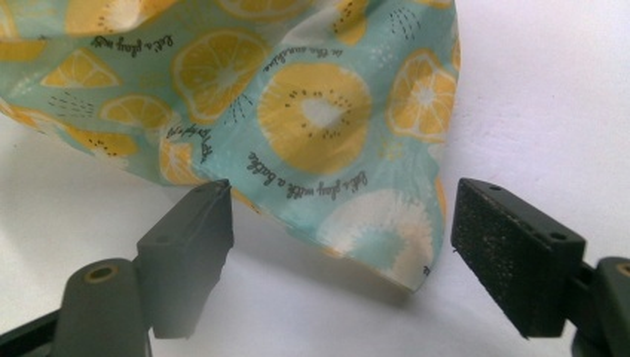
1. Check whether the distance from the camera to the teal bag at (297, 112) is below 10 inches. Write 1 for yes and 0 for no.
1
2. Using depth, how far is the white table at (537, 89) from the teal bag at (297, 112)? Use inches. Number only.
6.4
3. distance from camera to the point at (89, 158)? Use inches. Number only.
8.1
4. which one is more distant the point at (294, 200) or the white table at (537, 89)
white table at (537, 89)
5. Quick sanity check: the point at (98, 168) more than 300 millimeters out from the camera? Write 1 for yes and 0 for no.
0
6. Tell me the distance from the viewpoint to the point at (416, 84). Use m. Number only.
0.155
